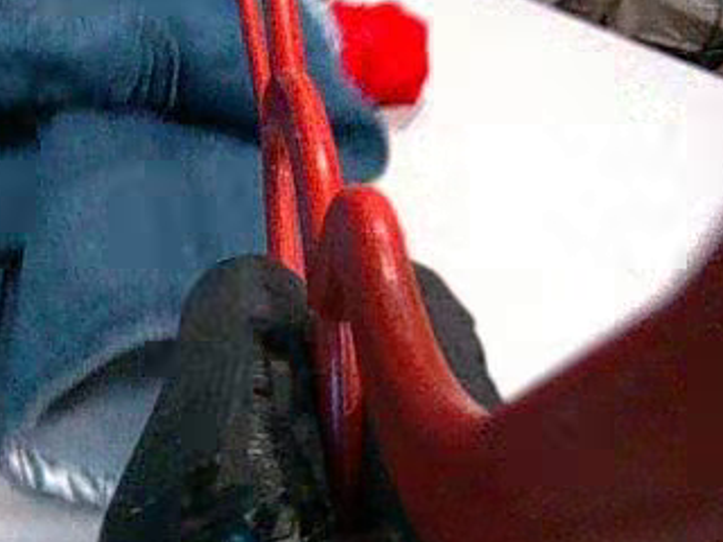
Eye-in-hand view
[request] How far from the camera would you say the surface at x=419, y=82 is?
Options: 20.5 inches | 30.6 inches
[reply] 20.5 inches
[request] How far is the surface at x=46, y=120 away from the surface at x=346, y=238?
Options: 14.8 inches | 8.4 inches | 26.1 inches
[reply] 8.4 inches
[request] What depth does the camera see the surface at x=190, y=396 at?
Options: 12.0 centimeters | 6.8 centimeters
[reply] 6.8 centimeters
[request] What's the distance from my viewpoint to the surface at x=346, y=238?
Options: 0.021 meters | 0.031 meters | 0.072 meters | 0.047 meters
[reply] 0.072 meters
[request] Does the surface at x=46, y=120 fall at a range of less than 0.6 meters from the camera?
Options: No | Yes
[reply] Yes
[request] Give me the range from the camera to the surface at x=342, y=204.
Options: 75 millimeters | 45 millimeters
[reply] 75 millimeters
